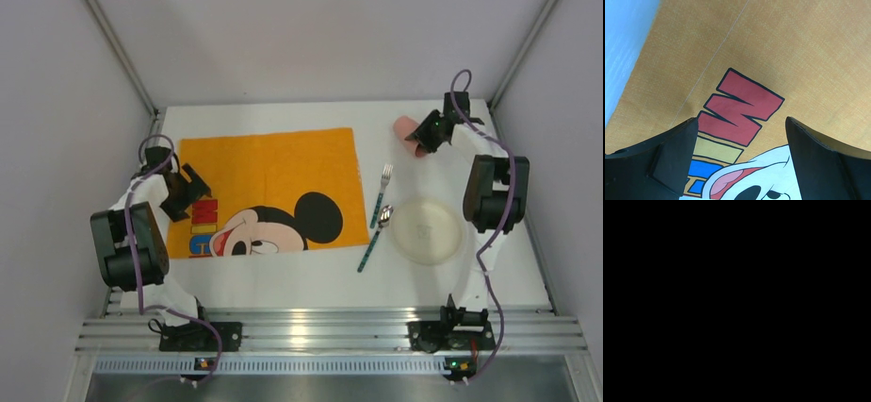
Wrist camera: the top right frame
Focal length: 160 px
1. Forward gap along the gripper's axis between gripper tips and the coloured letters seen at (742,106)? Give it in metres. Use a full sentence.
Measured along the approach axis, the fingertips are short of the coloured letters seen at (742,106) by 0.021 m.
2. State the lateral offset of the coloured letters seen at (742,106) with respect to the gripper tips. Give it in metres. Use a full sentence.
The off-center distance of the coloured letters seen at (742,106) from the gripper centerline is 0.001 m right.
